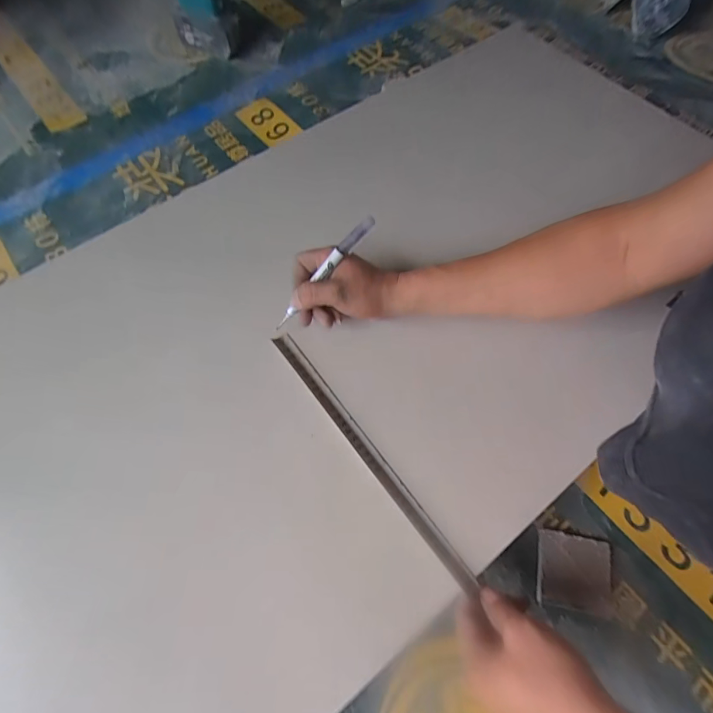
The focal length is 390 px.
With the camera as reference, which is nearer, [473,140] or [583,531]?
[583,531]

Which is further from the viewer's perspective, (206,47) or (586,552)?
(206,47)

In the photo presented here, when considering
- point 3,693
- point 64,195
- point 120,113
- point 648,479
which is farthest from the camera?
point 120,113

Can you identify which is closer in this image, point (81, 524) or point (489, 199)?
point (81, 524)

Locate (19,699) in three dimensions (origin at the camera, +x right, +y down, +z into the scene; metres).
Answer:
(-0.283, 0.288, 0.327)

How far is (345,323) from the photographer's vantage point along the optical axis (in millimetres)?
441

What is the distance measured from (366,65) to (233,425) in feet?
2.396

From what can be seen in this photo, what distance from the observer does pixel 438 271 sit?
15.94 inches

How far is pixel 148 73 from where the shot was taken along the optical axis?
0.757m

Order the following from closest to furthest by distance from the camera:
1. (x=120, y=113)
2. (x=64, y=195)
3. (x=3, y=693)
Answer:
(x=3, y=693) → (x=64, y=195) → (x=120, y=113)

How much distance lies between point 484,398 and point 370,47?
28.86 inches

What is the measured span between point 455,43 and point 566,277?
67.7cm

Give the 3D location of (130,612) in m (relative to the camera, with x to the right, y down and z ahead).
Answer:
(-0.205, 0.233, 0.354)

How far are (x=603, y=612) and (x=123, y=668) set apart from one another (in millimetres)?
452

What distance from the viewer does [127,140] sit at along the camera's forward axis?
0.657 meters

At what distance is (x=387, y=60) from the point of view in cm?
75.5

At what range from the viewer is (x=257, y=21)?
0.709 meters

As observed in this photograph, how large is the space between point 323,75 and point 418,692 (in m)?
0.928

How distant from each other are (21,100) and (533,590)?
1.073 m

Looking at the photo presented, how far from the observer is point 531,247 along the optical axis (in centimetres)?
38.6

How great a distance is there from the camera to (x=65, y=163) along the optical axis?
0.636 metres

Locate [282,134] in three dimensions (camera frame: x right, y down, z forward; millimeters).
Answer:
(-128, -383, 671)

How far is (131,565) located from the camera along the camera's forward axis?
0.369 meters
